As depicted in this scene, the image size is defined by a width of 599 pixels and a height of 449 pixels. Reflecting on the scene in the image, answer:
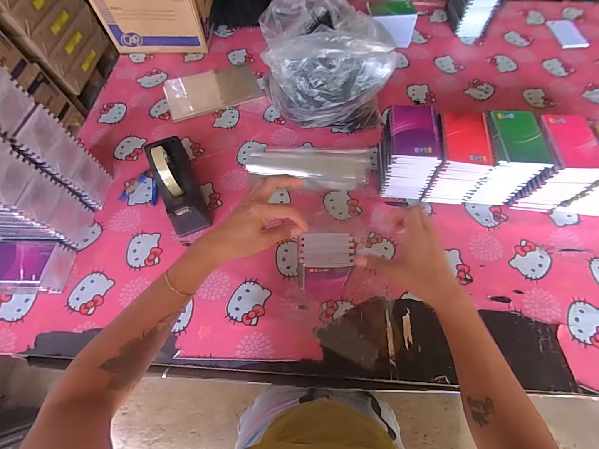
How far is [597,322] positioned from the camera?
21.23 inches

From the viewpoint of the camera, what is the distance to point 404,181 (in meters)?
0.613

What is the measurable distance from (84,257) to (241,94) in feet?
2.939

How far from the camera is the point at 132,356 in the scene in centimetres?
32.8

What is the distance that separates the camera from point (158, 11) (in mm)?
832

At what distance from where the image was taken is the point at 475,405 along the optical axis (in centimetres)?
33.6

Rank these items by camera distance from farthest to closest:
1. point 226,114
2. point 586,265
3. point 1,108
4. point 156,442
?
point 156,442 → point 226,114 → point 586,265 → point 1,108

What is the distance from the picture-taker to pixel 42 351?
537mm

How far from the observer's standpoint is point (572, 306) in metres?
0.553

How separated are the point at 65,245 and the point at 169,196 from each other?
23.2 cm

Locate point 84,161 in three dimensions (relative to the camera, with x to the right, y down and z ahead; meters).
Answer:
(-0.455, -0.132, 0.612)

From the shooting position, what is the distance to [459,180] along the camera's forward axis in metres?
0.576

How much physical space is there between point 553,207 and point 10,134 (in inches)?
40.96

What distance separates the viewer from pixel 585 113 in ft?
2.603

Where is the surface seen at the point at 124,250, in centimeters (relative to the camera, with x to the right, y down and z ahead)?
(-37.6, 5.7, 62.1)

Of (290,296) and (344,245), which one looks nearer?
(344,245)

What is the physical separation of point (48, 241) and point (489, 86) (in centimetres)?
117.6

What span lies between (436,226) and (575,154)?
0.263m

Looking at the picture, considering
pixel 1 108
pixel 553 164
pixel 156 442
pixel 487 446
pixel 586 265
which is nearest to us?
pixel 487 446

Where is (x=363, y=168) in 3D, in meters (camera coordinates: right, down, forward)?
(0.158, -0.139, 0.713)

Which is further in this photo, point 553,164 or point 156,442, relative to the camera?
point 156,442

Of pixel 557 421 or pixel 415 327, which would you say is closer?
pixel 415 327

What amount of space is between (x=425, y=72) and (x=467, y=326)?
0.818 meters
